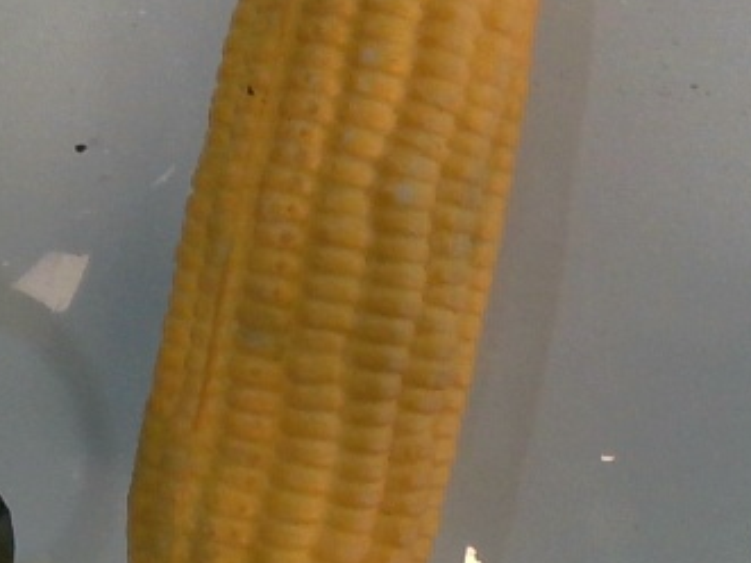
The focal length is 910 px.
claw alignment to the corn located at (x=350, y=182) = Left 0.2 centimetres, up 2.6 centimetres.
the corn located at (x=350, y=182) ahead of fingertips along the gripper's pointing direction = 4.0 centimetres.
